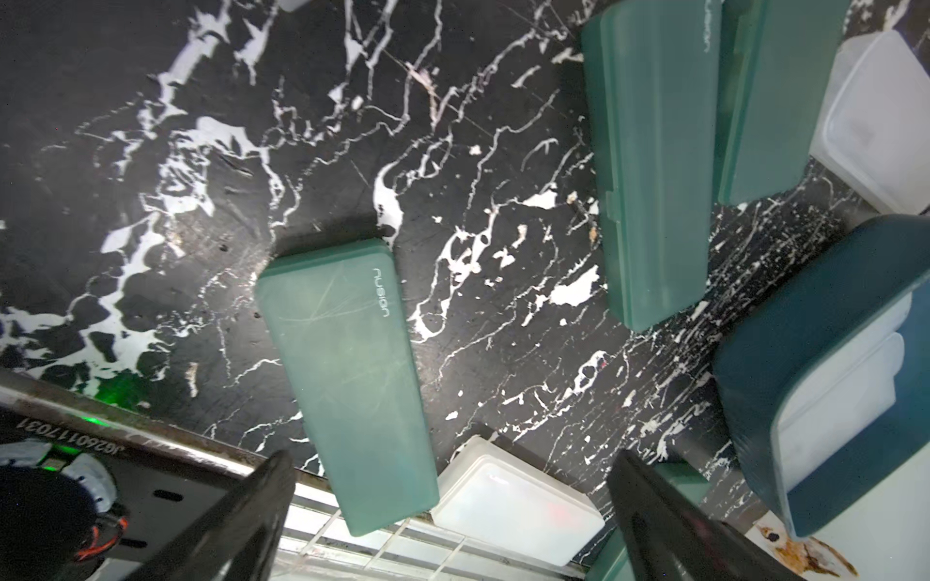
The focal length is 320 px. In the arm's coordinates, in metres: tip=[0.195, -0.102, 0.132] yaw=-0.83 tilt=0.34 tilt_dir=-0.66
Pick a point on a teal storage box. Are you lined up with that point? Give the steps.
Teal storage box: at (327, 295)
Where the gripper would land: (397, 313)
Offset right in the picture: about -0.033 m
Offset up in the picture: about 0.016 m
Picture right, in the arm's axes = (cos(yaw), sin(yaw)) = (cos(-0.83), sin(-0.83)) = (0.675, -0.738)
Picture up, in the arm's axes = (-sin(yaw), cos(yaw)) = (0.738, 0.675)
Move = offset right * picture right + offset up * picture up = -0.033 * (0.675, -0.738) + 0.016 * (0.738, 0.675) = (-0.010, 0.035) m
New position = tip + move = (0.195, -0.102) + (-0.010, 0.035) = (0.185, -0.067) m
Distance to move = sqrt((-0.010)^2 + 0.035^2) = 0.036 m
Lined up (within 0.02 m)? 0.036 >= 0.02, so no
